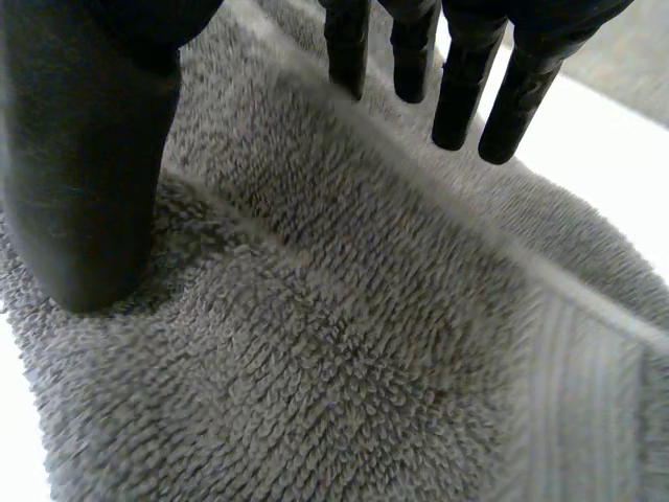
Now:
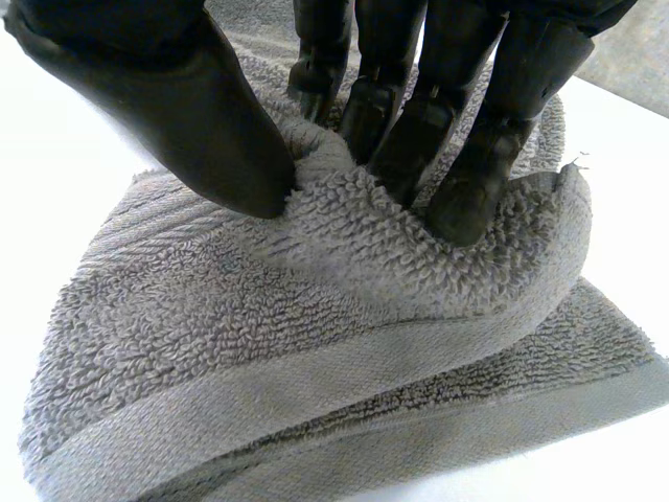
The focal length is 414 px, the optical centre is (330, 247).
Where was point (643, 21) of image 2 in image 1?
out of view
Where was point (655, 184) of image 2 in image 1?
out of view
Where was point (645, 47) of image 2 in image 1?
out of view
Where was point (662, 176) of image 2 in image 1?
out of view
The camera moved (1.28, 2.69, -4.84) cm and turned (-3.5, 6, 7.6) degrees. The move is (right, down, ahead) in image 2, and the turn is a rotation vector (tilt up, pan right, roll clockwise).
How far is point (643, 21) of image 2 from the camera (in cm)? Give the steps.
Match in image 1: out of view, so can't triangulate
Estimated depth ≈ 48.8 cm
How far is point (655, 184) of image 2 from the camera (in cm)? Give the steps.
Match in image 1: out of view, so can't triangulate
Estimated depth ≈ 40.4 cm
